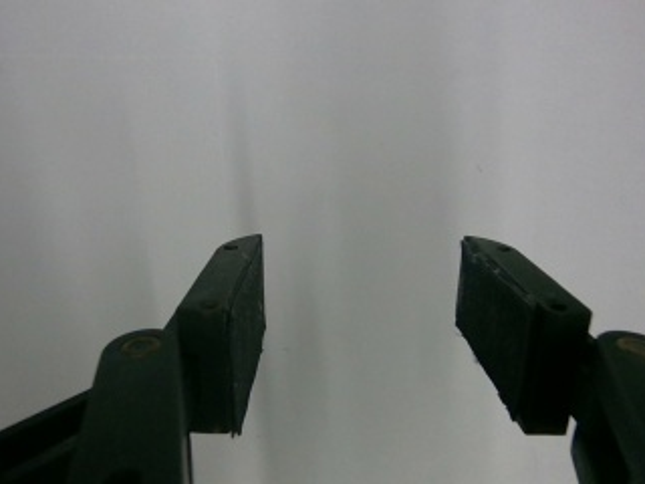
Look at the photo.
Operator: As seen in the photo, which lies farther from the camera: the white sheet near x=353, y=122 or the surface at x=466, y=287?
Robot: white sheet near x=353, y=122
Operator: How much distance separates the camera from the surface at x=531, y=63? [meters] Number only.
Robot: 0.196
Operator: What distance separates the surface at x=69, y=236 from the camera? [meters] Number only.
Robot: 0.163
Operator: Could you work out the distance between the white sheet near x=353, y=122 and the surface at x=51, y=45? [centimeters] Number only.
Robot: 11.2
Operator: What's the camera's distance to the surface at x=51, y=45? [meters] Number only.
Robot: 0.151
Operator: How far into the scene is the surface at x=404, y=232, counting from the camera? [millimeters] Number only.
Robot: 194
